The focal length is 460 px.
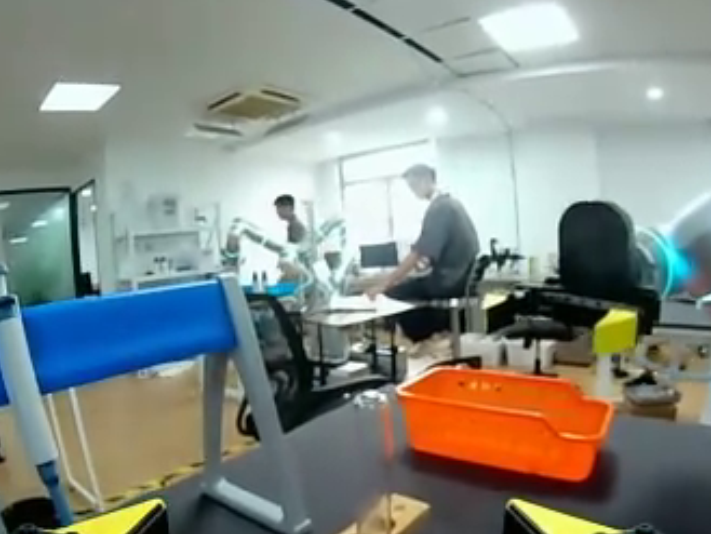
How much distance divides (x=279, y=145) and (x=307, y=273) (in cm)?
302.2

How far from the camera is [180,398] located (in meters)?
3.334

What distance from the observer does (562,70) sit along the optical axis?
333.2 centimetres

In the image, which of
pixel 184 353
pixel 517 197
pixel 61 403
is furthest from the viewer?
pixel 517 197

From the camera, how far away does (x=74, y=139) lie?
13.758ft

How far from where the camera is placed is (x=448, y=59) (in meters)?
3.508

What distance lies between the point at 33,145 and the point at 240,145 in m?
2.475

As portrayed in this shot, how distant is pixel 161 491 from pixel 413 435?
0.358 m

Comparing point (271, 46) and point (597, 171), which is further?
point (597, 171)

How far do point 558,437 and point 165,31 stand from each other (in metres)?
3.141

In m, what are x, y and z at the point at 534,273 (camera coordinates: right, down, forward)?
(1.682, 0.021, 4.097)

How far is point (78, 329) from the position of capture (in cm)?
31.2

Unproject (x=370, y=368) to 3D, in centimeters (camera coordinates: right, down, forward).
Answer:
(9.9, 64.3, 286.3)

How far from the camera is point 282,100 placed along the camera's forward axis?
4.226m

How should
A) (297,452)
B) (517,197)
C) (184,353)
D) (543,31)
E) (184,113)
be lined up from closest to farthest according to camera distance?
(184,353) < (297,452) < (543,31) < (184,113) < (517,197)

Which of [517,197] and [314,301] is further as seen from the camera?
[517,197]

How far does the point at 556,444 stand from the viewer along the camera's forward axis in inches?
19.03

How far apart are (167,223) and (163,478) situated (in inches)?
130.80

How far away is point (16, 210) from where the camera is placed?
452.4 cm

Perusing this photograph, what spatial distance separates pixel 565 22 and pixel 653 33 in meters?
0.735

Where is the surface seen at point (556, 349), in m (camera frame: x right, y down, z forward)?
(1.776, 0.671, 3.726)

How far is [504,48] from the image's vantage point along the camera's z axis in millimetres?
3210
